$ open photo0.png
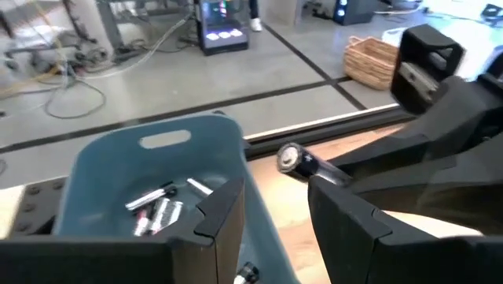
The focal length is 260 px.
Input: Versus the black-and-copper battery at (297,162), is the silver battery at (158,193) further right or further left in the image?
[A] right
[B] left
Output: [B]
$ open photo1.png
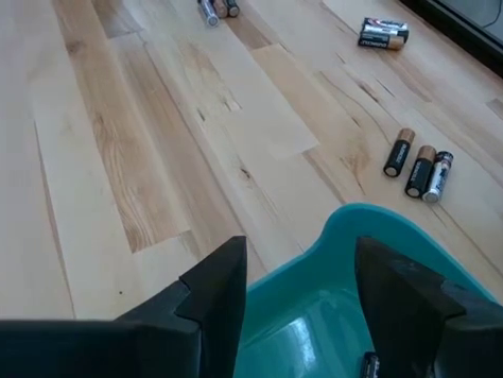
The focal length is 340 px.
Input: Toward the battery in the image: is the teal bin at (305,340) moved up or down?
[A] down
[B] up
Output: [B]
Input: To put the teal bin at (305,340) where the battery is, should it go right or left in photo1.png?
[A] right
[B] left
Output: [A]
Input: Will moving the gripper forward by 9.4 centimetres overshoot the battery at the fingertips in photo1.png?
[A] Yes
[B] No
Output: [B]
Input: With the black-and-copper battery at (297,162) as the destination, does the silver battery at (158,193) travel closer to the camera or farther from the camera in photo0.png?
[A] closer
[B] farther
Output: [A]
